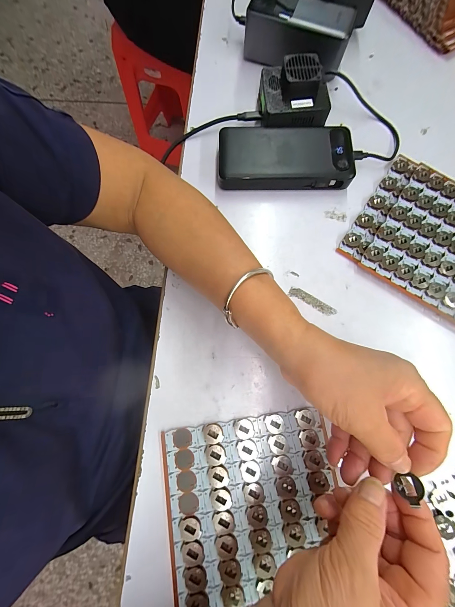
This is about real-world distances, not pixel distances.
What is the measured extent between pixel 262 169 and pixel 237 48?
248 millimetres

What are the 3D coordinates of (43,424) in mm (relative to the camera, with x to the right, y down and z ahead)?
(-143, 94, 188)

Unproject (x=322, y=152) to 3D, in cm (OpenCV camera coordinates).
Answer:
(11.1, -17.6, 28.4)

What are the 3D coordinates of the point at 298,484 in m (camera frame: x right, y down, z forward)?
(0.066, 0.168, 0.226)

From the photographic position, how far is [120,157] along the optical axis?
208 millimetres

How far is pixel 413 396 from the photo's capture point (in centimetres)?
15.8

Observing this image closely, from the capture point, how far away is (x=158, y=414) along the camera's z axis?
0.242 m

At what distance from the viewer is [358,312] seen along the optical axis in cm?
26.5

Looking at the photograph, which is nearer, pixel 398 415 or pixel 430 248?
pixel 398 415

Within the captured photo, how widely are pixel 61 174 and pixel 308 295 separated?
0.245 meters

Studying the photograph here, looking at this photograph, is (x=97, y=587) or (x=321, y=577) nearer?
(x=321, y=577)

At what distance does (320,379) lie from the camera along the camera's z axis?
0.160 meters

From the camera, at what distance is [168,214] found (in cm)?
21.0

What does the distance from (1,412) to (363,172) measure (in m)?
0.427

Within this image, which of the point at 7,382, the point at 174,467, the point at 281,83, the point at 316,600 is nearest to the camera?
the point at 316,600

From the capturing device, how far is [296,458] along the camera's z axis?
231mm

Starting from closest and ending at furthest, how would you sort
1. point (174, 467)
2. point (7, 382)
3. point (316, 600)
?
1. point (316, 600)
2. point (7, 382)
3. point (174, 467)

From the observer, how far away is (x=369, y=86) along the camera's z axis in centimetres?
34.5

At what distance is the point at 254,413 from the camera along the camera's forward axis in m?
0.242

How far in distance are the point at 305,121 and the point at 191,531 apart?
0.452m

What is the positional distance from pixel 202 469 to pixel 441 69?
61.3 cm

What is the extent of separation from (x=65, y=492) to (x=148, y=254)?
1013 millimetres

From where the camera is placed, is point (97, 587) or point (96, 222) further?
point (97, 587)
